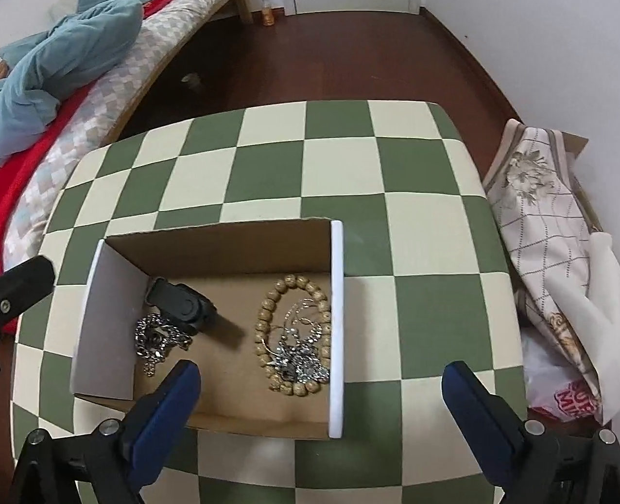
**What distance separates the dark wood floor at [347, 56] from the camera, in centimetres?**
123.9

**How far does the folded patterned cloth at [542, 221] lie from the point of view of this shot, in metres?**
0.470

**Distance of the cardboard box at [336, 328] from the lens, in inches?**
5.6

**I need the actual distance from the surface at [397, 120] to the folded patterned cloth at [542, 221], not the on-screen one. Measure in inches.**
16.0

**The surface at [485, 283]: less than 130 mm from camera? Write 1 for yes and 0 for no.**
0

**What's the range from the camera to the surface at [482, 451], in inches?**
2.6

